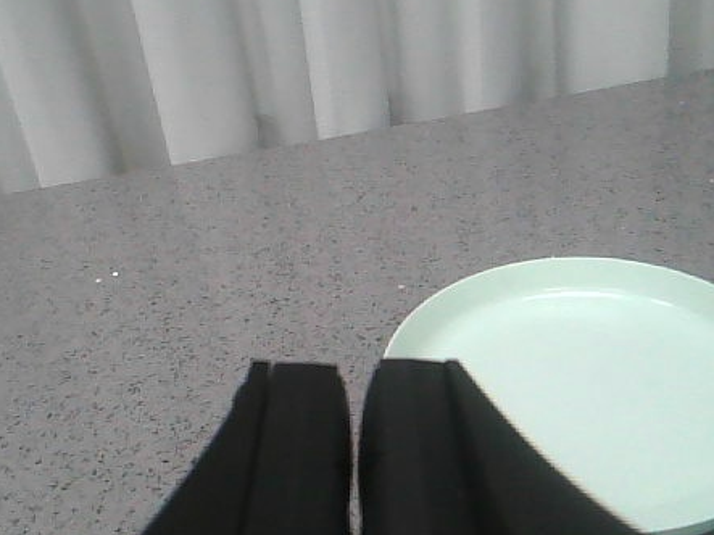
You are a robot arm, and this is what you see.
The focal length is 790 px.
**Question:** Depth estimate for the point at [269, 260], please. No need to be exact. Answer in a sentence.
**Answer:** Along the camera's viewing axis, the point at [269, 260] is 527 mm out.

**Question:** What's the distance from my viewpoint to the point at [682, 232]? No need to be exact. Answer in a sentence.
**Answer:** The camera is separated from the point at [682, 232] by 482 mm.

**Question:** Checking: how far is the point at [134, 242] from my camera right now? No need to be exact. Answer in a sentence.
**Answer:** The estimated depth of the point at [134, 242] from the camera is 578 mm.

